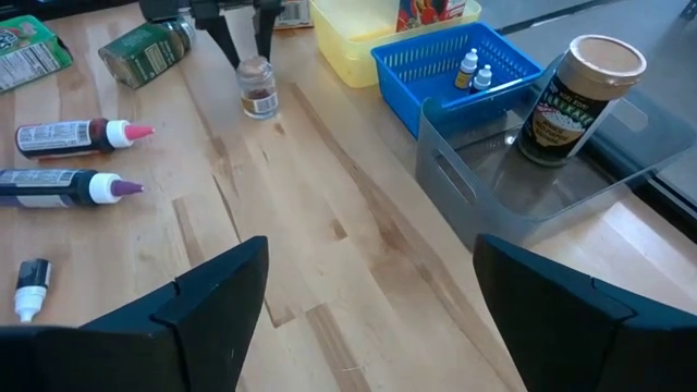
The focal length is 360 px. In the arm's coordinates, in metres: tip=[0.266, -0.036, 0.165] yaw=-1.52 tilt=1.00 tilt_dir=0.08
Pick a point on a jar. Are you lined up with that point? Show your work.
Jar: pixel (255, 81)
Spot straight below the gripper: (370, 369)
Gap right in the picture ~ -0.112 m
Gap up in the picture ~ 0.270 m
Picture right, in the arm's axes = (cos(yaw), sin(yaw)) = (cos(-1.52), sin(-1.52)) = (0.051, -0.999)
Picture up, in the arm's axes = (-sin(yaw), cos(yaw)) = (0.999, 0.051)
Move = gap right * picture right + gap up * picture up = -0.112 * (0.051, -0.999) + 0.270 * (0.999, 0.051) = (0.264, 0.126) m
Target = tip + move = (0.266, -0.036) + (0.264, 0.126) = (0.530, 0.090) m
Distance to move = sqrt(0.264**2 + 0.126**2) = 0.293 m
Lined up (within 0.02 m)? 0.293 >= 0.02, so no
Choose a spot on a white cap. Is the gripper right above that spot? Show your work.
White cap: pixel (468, 65)
Spot straight below the gripper: (370, 369)
Gap right in the picture ~ 0.124 m
Gap up in the picture ~ 0.310 m
Picture right, in the arm's axes = (cos(yaw), sin(yaw)) = (cos(-1.52), sin(-1.52)) = (0.051, -0.999)
Picture up, in the arm's axes = (-sin(yaw), cos(yaw)) = (0.999, 0.051)
Move = gap right * picture right + gap up * picture up = 0.124 * (0.051, -0.999) + 0.310 * (0.999, 0.051) = (0.316, -0.108) m
Target = tip + move = (0.266, -0.036) + (0.316, -0.108) = (0.582, -0.144) m
Distance to move = sqrt(0.316**2 + (-0.108)**2) = 0.334 m
Lined up (within 0.02 m)? 0.334 >= 0.02, so no
